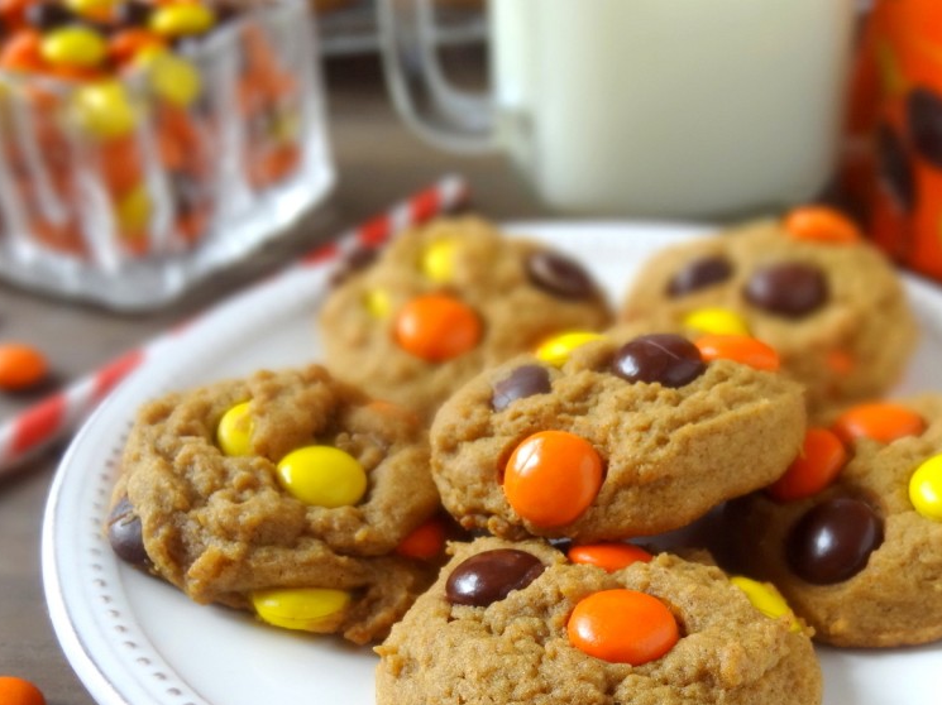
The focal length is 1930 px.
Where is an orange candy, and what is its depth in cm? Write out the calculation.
Position in the image: (621, 627)
Endpoints: (567, 623), (677, 631)
Size in pixels = √((677 - 567)² + (631 - 623)²) = 110 px
True size ≈ 1.6 cm
Distance = focal length · true size / size in pixels = 1930 · 1.6 / 110 = 28.1 cm
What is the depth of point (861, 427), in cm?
31.7
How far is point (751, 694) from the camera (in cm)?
27.0
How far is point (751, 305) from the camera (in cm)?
35.0
